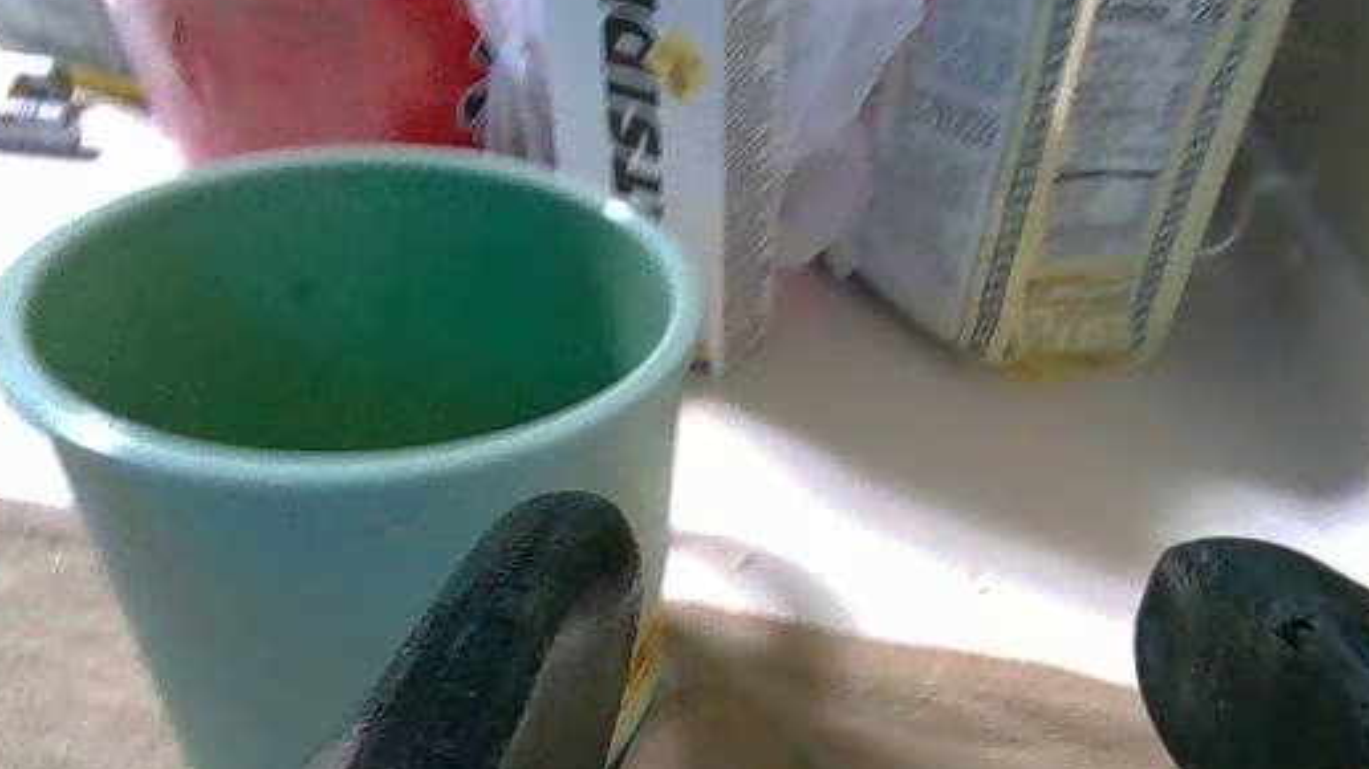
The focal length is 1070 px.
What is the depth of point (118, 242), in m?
0.132
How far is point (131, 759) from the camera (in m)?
0.160
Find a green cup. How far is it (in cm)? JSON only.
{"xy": [298, 369], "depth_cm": 16.0}
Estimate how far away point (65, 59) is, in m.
0.355
